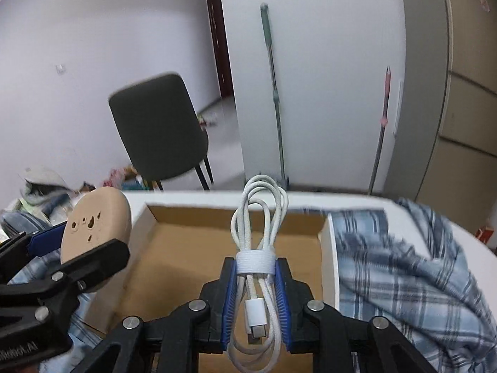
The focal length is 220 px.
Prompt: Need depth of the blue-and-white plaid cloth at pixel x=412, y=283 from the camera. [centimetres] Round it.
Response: 17 cm.

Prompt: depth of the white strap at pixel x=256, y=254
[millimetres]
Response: 114 mm.

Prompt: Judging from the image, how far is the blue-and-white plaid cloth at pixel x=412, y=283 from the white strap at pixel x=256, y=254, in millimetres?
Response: 179 mm.

